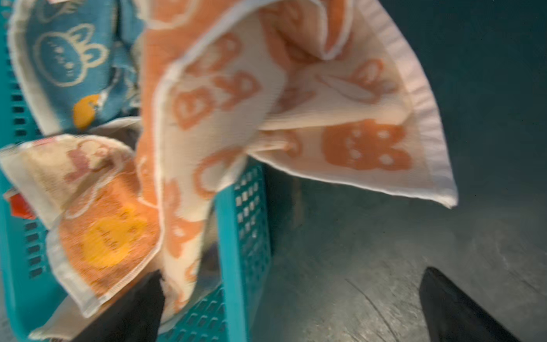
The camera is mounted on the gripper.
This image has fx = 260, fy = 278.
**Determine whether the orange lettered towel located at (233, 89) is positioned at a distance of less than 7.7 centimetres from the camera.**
no

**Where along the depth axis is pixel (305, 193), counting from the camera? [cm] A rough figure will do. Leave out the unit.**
23

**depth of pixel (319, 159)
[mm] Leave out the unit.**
162

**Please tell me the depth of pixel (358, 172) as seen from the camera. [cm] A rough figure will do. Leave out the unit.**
16

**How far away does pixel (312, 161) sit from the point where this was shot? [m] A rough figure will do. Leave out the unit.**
0.16

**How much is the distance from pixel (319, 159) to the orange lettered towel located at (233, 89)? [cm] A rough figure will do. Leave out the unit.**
7

